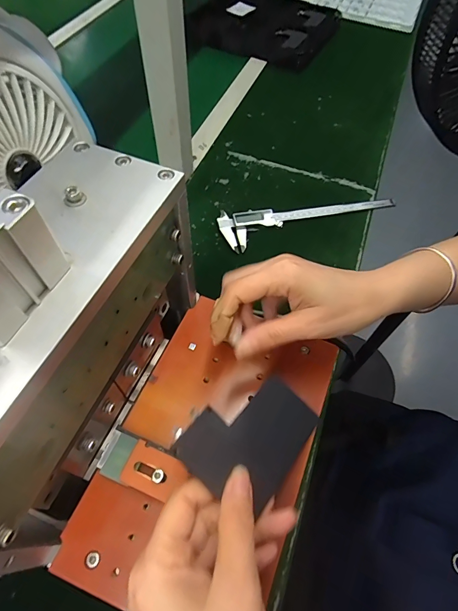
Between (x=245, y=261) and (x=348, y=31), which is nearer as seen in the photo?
(x=245, y=261)

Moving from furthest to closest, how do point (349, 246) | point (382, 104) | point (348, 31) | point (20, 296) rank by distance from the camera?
point (348, 31)
point (382, 104)
point (349, 246)
point (20, 296)

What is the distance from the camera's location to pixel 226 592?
0.150m

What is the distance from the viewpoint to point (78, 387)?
195 millimetres

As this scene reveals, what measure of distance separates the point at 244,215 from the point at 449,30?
14.35 inches

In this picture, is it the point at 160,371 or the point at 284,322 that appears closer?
the point at 284,322

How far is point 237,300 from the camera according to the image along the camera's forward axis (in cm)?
24.6

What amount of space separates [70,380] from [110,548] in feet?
0.416

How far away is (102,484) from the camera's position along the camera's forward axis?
0.780 ft

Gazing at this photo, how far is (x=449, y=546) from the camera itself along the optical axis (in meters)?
0.211

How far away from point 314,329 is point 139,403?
0.146m

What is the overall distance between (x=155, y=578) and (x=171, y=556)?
0.012 m

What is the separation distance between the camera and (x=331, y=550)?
0.426 m

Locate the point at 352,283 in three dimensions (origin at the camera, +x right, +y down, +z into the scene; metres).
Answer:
(0.087, -0.015, 0.247)

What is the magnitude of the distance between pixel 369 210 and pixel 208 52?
0.559 metres

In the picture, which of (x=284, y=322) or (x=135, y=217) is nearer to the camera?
(x=135, y=217)

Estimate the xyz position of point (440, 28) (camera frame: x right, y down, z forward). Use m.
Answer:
(0.283, -0.368, 0.482)

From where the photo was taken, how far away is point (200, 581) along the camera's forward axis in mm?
160

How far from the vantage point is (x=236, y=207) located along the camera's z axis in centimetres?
54.9

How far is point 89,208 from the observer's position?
0.204 m

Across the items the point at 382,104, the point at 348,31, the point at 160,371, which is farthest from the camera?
the point at 348,31

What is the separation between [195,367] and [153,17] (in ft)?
1.282

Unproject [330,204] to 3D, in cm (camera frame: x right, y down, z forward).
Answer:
(16.6, -16.3, 57.6)
